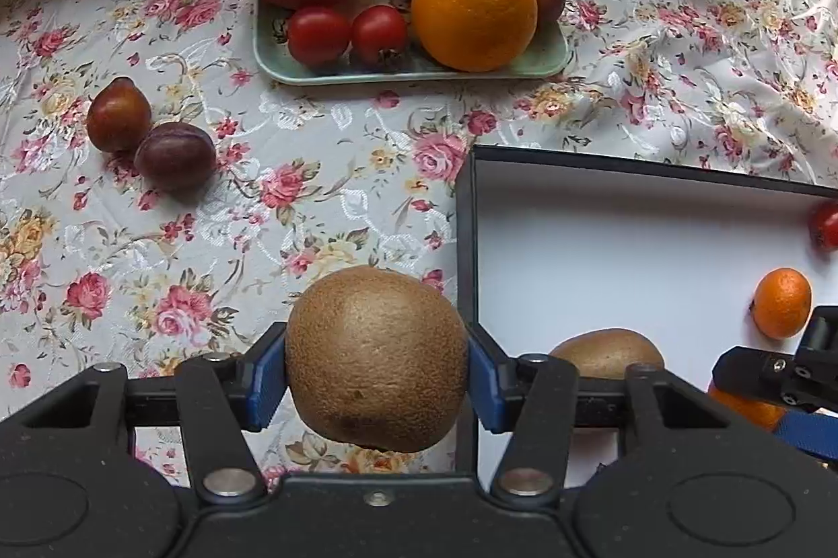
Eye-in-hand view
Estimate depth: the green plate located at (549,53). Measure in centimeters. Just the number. 28.4
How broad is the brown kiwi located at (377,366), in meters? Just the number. 0.047
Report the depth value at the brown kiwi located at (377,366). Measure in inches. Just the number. 4.5
